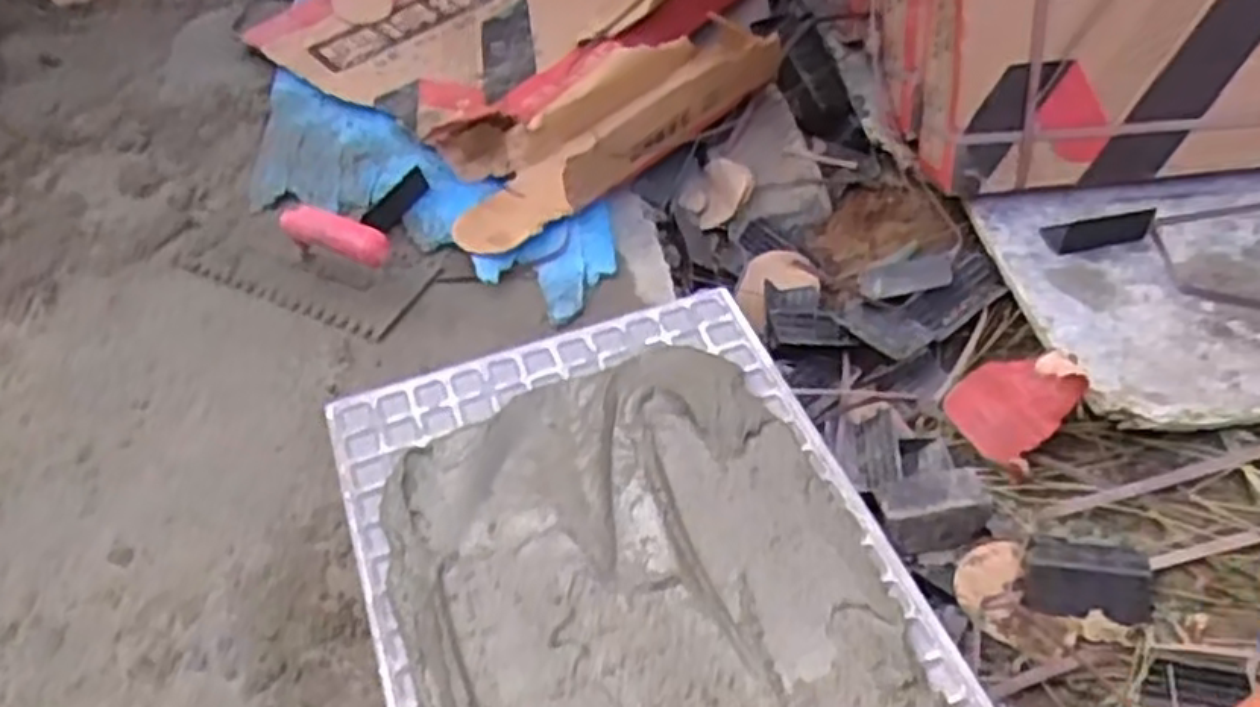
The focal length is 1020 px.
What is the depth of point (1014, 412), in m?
0.829
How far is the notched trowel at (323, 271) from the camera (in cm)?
100.7
